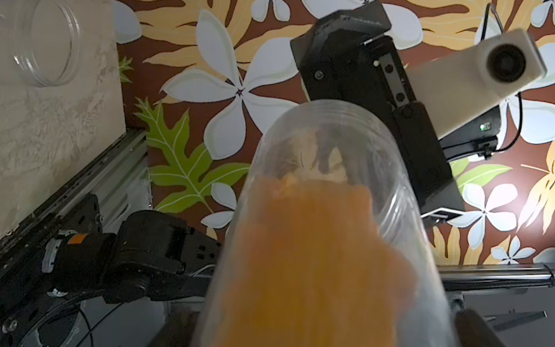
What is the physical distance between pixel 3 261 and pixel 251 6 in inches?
18.72

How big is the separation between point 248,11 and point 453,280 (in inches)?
25.37

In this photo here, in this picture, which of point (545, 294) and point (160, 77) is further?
point (545, 294)

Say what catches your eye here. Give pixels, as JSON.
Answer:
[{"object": "clear jar", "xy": [332, 250]}]

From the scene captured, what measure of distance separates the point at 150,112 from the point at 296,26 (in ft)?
1.030

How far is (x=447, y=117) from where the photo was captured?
9.61 inches

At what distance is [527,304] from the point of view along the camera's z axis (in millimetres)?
802

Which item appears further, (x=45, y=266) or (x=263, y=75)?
(x=263, y=75)

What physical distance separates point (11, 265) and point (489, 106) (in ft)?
1.549

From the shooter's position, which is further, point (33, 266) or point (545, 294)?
point (545, 294)

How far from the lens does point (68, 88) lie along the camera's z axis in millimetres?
535

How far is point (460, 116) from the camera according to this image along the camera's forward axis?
0.241 meters

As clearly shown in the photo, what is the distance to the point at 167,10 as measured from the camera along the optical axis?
0.693 m

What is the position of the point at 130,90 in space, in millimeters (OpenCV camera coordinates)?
(-267, -148, 757)

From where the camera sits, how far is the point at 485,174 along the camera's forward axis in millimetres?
760

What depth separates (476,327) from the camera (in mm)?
86

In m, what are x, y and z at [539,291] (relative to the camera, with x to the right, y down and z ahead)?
(0.553, 0.230, 0.817)

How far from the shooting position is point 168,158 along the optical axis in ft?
2.637
